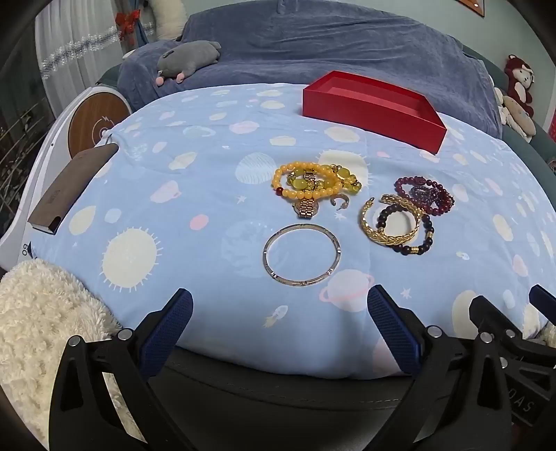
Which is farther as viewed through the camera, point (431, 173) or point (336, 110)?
point (336, 110)

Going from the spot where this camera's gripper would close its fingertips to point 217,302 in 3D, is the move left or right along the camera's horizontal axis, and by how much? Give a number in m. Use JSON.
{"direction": "left", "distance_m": 0.044}

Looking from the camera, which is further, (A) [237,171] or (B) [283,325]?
(A) [237,171]

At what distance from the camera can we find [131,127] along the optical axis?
1.240ft

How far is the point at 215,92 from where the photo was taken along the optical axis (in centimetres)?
46.0

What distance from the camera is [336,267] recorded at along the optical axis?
0.16 meters

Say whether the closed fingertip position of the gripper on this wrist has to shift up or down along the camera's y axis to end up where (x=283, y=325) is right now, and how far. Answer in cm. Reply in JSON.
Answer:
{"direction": "down", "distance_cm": 3.2}

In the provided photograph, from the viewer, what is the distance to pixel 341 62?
2.972ft

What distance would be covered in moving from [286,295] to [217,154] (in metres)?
0.20

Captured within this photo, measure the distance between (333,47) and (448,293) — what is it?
1.35 metres

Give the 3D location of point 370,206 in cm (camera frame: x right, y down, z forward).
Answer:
(9.0, -1.9, 19.6)

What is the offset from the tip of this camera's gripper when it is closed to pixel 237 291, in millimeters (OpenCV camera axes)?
(-30, 13, 18)

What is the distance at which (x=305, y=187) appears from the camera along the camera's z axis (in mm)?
209

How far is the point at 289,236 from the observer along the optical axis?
0.18 metres

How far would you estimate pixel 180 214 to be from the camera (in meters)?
0.20

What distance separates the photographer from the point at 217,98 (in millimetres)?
427

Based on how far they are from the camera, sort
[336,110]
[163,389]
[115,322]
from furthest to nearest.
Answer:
[336,110] > [115,322] > [163,389]

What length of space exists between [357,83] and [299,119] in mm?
256

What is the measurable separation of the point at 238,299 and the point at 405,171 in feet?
0.77

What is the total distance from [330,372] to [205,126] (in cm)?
36.9

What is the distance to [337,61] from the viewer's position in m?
0.91

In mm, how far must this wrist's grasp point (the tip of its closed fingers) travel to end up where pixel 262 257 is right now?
38

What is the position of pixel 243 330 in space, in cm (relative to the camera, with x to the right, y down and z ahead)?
(-2.3, 7.1, 13.1)

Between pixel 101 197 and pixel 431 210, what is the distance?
41.1 cm

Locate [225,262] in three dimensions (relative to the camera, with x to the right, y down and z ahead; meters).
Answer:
(-0.041, 0.029, 0.163)

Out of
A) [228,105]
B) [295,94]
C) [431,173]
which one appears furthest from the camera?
[295,94]

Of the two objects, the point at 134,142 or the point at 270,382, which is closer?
the point at 270,382
